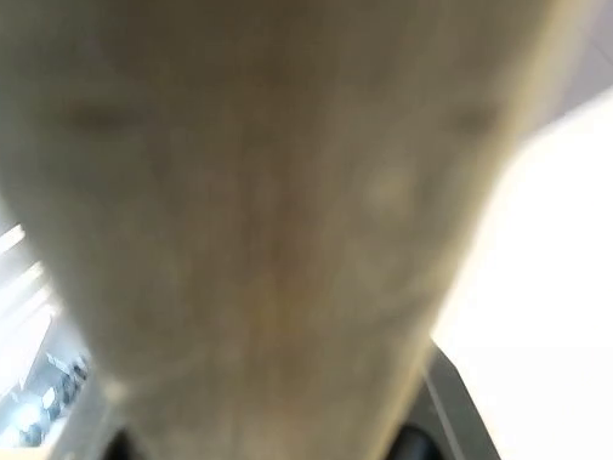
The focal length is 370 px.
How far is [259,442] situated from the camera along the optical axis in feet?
0.197

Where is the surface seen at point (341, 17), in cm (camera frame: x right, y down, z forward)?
(0.3, -2.1, 3.6)

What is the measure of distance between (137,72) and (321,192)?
2.3 centimetres

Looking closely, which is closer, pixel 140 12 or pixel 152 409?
pixel 140 12

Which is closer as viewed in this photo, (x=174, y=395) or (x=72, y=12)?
(x=72, y=12)

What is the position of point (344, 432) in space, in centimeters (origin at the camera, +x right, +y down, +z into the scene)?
(0.6, 3.3, 6.0)

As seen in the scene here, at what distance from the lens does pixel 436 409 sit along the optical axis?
65mm

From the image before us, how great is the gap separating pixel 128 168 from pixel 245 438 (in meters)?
0.047

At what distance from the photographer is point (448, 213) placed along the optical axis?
0.154 ft

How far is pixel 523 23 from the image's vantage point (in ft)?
0.132

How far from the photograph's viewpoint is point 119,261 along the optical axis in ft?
0.142

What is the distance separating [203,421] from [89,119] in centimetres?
4.7

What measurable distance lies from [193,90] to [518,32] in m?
0.035

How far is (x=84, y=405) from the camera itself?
62mm

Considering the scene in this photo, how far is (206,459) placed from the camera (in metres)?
0.061

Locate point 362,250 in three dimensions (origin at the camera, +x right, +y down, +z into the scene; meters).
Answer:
(0.007, 0.003, 0.047)

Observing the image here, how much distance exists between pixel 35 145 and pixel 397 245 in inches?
1.73

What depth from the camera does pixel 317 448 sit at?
0.062 meters

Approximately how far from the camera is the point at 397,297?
51 millimetres

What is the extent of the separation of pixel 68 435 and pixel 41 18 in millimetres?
61
